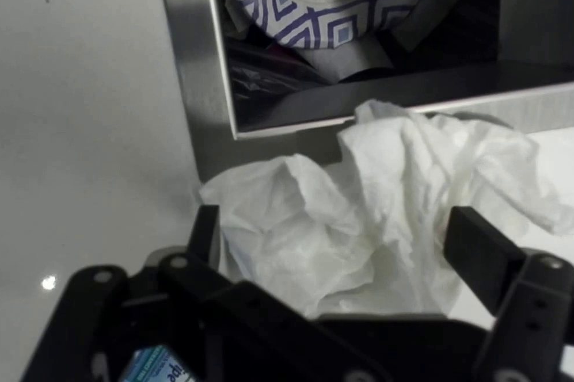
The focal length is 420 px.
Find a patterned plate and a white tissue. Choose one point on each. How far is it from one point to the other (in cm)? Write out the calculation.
Patterned plate: pixel (312, 18), depth ≈ 34.4 cm
White tissue: pixel (333, 228), depth ≈ 15.8 cm
Difference across the image ≈ 14.9 cm
Depth difference = 34.4 − 15.8 = 18.6 cm
Straight-line distance = √(difference across the image² + depth difference²) = √(14.9² + 18.6²) = 23.8 cm
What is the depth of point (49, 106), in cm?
15.9
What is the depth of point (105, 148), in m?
0.166
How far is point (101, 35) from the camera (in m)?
0.153
